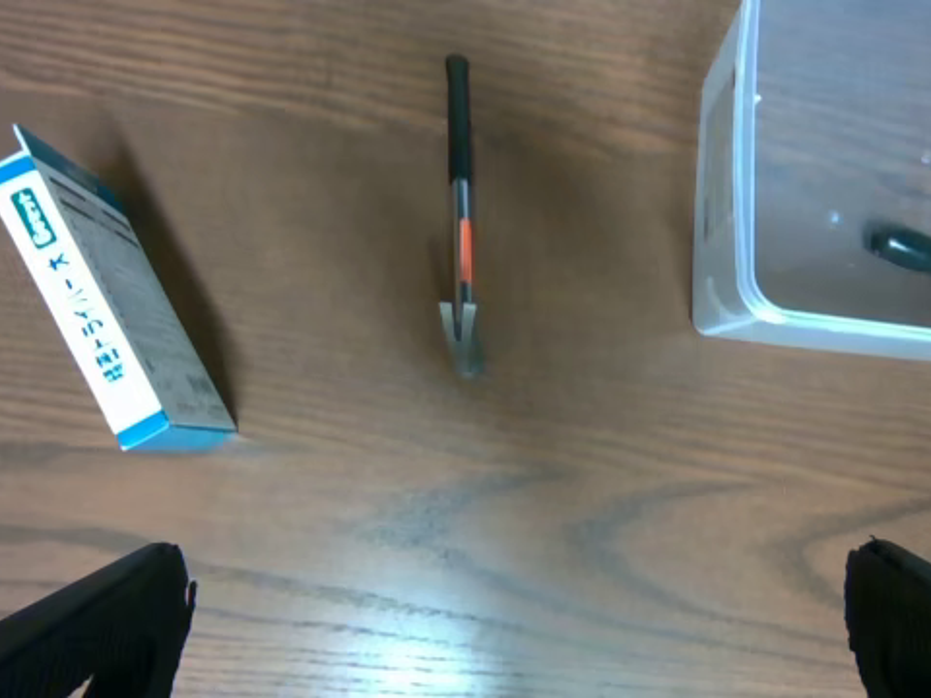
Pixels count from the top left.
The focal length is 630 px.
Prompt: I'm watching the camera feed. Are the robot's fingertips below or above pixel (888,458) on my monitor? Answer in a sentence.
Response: The robot's fingertips appear below pixel (888,458) in the picture.

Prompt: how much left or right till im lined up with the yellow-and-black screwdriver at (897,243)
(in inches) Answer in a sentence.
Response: To line the gripper up with the yellow-and-black screwdriver at (897,243), it needs to move 8.3 inches right.

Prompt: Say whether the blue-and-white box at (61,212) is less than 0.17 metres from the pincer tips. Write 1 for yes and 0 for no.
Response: 0

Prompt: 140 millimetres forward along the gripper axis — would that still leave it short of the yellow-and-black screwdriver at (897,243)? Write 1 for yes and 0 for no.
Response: 1

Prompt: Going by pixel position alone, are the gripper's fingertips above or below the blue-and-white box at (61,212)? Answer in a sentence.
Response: In the frame, the gripper's fingertips are below the blue-and-white box at (61,212).

